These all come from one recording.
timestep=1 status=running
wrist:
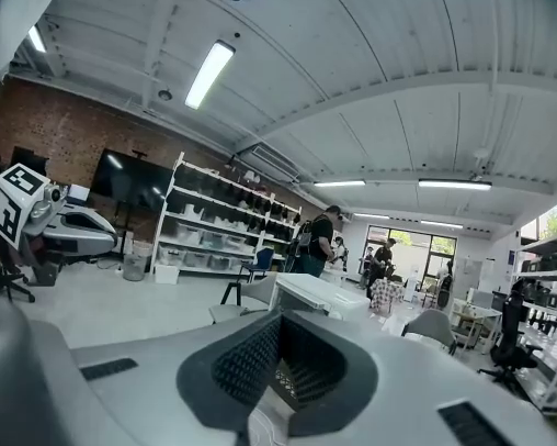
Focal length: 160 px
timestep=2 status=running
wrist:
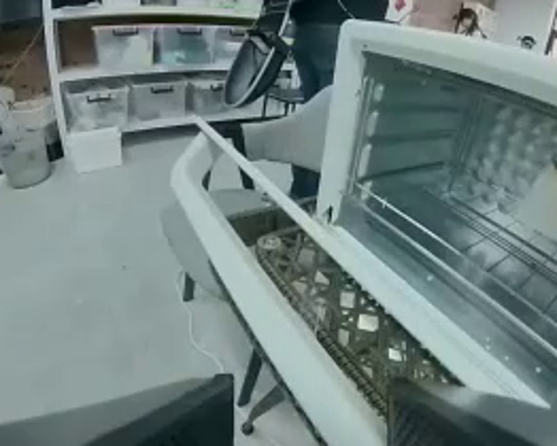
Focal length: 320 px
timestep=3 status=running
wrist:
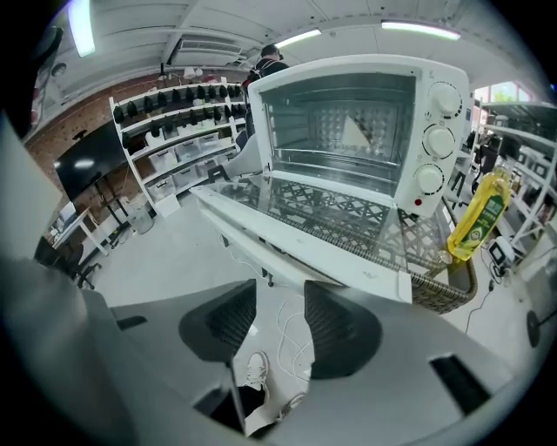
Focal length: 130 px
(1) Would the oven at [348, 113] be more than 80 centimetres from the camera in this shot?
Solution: no
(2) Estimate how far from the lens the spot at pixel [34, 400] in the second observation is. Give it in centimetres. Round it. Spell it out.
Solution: seventy-eight centimetres
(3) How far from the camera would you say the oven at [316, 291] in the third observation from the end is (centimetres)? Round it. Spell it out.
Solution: sixty-eight centimetres
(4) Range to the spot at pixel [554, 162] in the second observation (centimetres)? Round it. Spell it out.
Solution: twenty-eight centimetres
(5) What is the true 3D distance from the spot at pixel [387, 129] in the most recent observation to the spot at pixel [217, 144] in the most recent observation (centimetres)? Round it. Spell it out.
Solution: two hundred eighty-six centimetres
